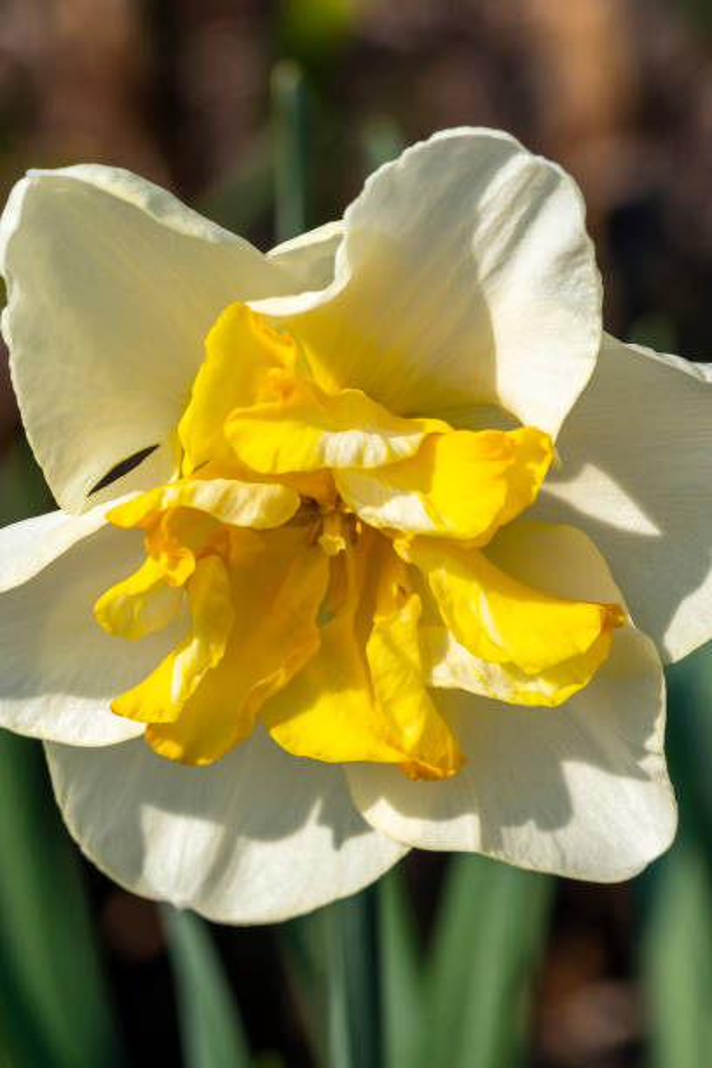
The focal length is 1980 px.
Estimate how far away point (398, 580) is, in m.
0.218
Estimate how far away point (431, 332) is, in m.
0.213
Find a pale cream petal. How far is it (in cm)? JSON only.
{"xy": [222, 829], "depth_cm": 23.3}
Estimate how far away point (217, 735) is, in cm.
21.3
